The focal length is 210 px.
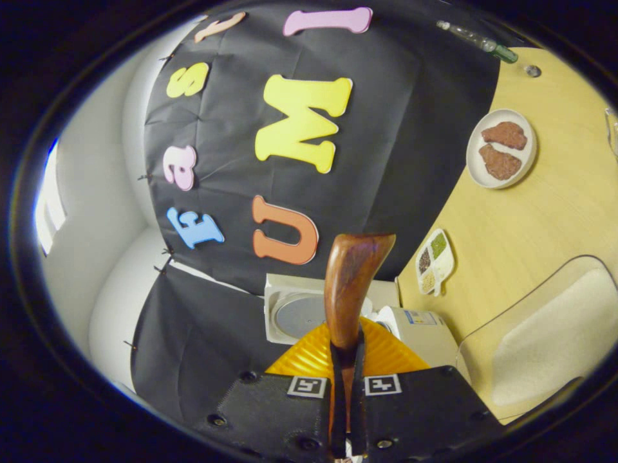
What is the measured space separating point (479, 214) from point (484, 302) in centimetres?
22.8

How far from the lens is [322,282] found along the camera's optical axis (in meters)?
0.34

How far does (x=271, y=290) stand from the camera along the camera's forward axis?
0.33 meters

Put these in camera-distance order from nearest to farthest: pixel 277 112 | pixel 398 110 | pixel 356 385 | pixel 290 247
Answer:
pixel 356 385, pixel 398 110, pixel 277 112, pixel 290 247

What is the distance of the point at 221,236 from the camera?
2.931ft

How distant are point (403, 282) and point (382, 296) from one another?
0.507 ft

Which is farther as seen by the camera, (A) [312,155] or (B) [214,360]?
(B) [214,360]

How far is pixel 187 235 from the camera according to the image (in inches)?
37.60

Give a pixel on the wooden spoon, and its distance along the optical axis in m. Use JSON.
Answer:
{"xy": [351, 283], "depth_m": 0.085}

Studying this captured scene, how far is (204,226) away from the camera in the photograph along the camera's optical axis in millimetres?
887

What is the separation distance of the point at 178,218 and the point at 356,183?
880 millimetres

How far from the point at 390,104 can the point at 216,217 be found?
0.81 meters

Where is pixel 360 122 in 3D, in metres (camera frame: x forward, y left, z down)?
(0.496, -0.132, -0.352)

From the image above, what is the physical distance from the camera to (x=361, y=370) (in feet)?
0.21

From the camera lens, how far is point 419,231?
2.059 ft

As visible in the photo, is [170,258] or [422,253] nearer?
[422,253]

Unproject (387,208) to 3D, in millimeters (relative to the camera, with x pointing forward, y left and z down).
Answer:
(618, -245, -84)

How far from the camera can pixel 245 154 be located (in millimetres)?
655
